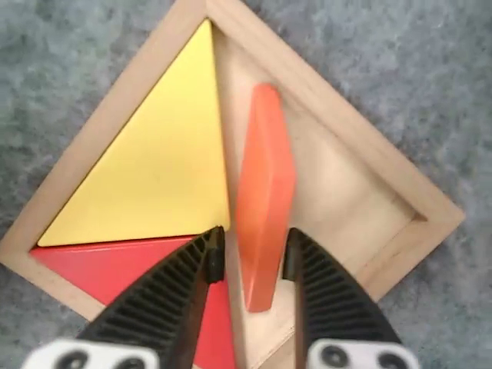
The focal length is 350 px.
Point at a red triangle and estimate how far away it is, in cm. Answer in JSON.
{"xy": [103, 268], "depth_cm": 13.2}
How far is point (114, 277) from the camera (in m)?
0.133
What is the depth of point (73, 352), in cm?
7.2
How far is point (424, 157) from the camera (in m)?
0.130
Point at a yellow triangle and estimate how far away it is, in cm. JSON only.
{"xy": [156, 184], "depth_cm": 12.5}
